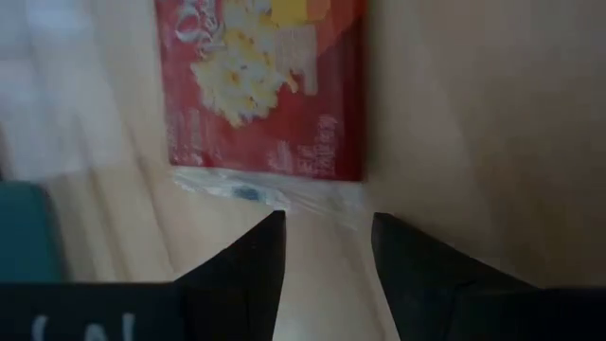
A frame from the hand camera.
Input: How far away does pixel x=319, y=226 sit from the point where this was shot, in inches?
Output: 4.9 inches.
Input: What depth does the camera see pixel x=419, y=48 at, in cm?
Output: 9.7 centimetres.
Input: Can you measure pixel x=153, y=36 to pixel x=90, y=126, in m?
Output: 0.097 metres.
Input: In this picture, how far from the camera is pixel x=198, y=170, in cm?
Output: 14.6 centimetres.
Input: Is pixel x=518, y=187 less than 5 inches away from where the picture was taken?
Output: Yes.
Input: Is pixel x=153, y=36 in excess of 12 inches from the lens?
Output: No.
